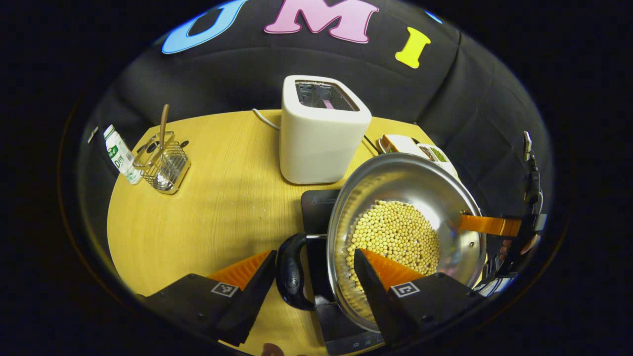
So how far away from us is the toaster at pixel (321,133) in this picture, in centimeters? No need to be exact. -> about 19 centimeters
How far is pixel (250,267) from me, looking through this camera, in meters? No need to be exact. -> about 0.10 meters
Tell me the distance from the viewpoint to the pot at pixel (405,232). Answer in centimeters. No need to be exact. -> about 19 centimeters
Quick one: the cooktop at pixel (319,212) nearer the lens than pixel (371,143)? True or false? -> true
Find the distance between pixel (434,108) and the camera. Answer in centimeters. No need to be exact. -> about 62 centimeters
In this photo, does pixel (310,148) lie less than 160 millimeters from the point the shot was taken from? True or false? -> false
